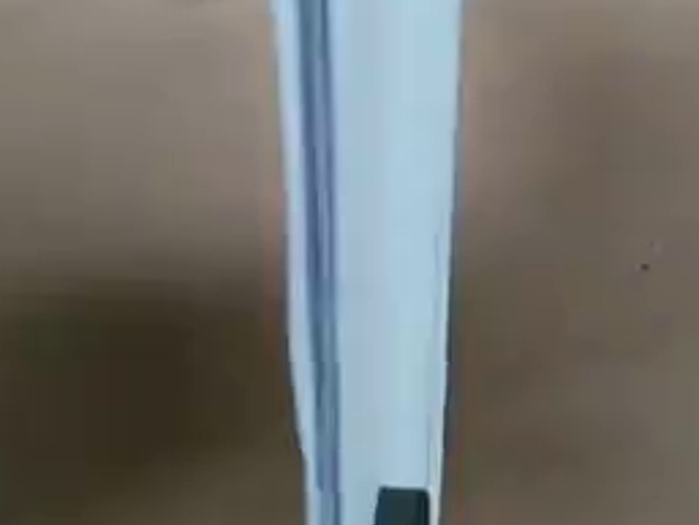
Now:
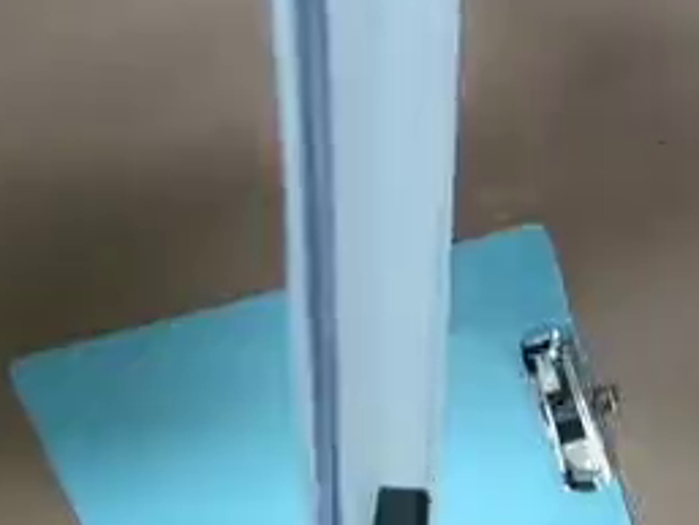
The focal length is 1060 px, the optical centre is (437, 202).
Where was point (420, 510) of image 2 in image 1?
on the gripper
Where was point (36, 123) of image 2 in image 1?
[30, 237]
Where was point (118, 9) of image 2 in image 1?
[117, 128]
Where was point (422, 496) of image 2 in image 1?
on the gripper
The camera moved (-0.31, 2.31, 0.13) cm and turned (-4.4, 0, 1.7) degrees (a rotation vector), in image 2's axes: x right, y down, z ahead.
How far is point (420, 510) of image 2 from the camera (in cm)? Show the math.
In image 1: it moves with the camera, so can't triangulate
Depth by eye ~ 14.3 cm
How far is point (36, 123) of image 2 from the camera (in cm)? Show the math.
In image 1: (30, 237)
Lens distortion: small
Corrected for the turn = (30, 237) rotated by (4.4, 0, -1.7) degrees = (30, 168)
Disparity in y = 168 - 123 = 45 px
Pixels from centre = 168 - 202 = -34 px
Depth = (focal length * move down - pixels from centre * move ahead) / disparity = (1060 * 2.31 - (-34) * 0.13) / 45 = (2448.6 - (-4.42)) / 45 = 2453.02 / 45 = 54.5 cm
